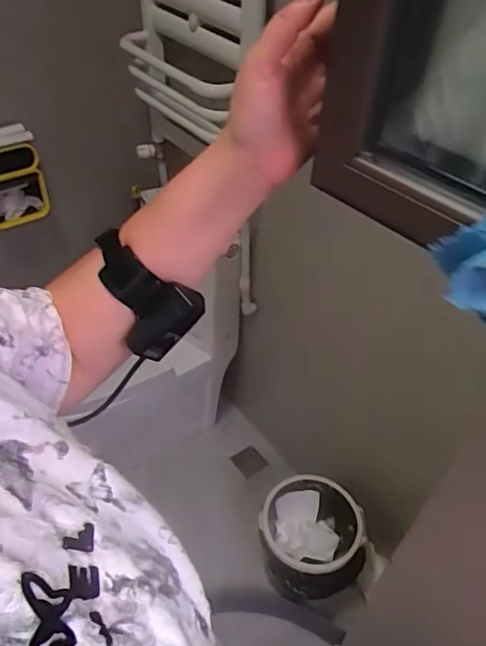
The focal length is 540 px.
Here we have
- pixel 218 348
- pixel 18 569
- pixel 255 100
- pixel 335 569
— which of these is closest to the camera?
pixel 18 569

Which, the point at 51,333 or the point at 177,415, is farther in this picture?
the point at 177,415

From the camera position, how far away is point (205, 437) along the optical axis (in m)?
1.774

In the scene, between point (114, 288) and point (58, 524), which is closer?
point (58, 524)

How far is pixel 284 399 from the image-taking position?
1662mm

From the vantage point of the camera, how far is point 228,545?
1.457 m

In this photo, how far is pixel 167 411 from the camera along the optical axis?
1609 millimetres

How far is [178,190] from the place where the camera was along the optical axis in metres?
0.419

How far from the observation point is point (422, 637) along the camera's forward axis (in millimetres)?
1310

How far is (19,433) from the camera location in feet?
0.986

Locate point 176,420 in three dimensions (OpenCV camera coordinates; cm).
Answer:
(-20.5, 30.1, 163.1)

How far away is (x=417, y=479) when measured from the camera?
146.1cm

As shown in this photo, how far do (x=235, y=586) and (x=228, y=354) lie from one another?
0.641 m

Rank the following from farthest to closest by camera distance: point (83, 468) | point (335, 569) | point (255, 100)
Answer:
point (335, 569), point (255, 100), point (83, 468)

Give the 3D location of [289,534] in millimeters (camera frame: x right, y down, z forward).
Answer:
(120, 549, 1360)

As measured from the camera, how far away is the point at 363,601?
4.513 ft

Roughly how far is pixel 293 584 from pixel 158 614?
1.097 meters

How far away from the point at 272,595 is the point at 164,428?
0.568 m

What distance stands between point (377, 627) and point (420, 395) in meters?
0.612

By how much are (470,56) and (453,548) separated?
120.1 cm

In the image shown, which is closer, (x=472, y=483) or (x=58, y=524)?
(x=58, y=524)

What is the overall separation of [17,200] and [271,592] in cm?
126.8

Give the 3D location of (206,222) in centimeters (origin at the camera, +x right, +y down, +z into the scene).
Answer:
(-2.9, -7.9, 42.8)
